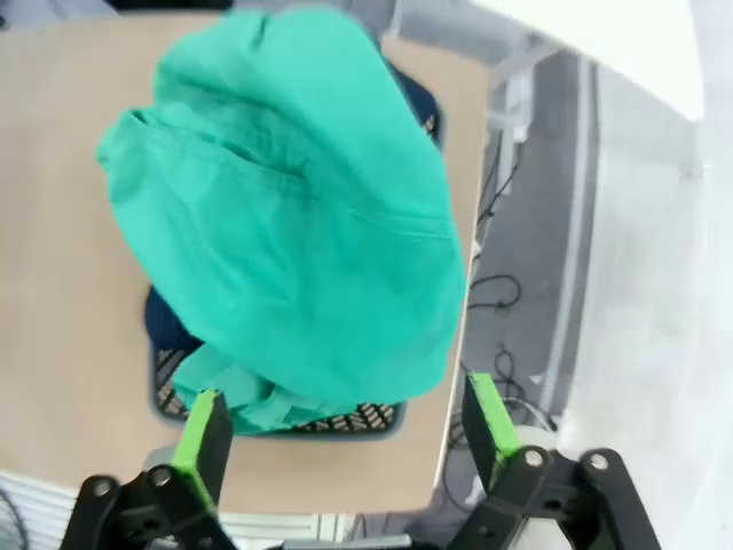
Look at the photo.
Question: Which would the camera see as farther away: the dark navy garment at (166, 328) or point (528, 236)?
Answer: point (528, 236)

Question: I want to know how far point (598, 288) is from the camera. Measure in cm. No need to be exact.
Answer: 143

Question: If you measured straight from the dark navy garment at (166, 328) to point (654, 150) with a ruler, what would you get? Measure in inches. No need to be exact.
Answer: 61

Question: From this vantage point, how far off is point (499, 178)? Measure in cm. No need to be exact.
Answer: 143

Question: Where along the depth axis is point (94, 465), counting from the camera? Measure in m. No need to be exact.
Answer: 0.41

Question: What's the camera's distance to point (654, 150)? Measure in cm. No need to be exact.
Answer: 117

